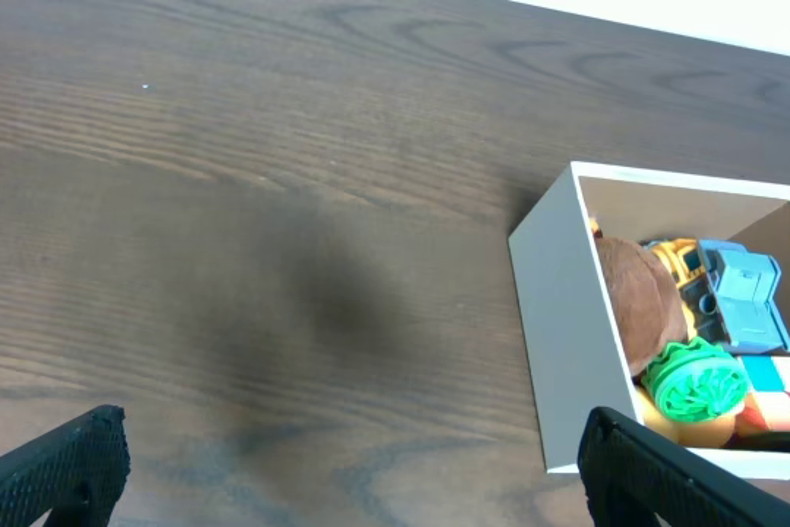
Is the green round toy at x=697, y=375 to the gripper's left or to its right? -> Right, as far as I can tell.
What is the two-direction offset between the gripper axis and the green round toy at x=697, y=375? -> Shift 206 mm right and 108 mm down.
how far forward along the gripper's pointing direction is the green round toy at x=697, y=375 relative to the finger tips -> Looks like 149 mm.
